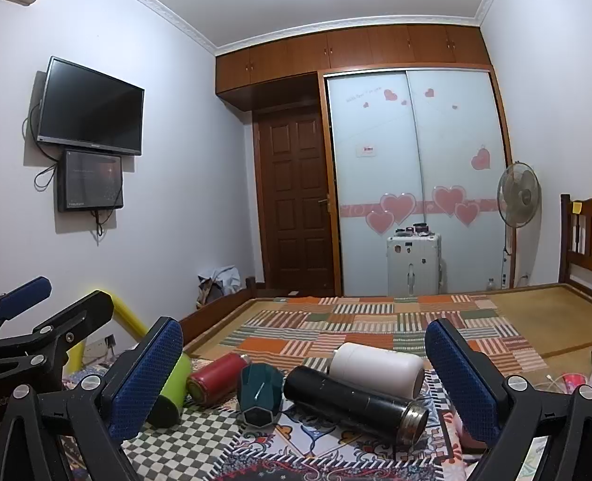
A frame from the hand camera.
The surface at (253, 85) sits 2.38m from the camera.
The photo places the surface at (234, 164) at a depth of 2.85m.
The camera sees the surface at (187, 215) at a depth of 2.08m.
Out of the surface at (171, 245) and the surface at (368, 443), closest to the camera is the surface at (368, 443).
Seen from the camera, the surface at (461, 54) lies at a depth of 1.81m.
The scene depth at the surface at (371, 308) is 1.33m.
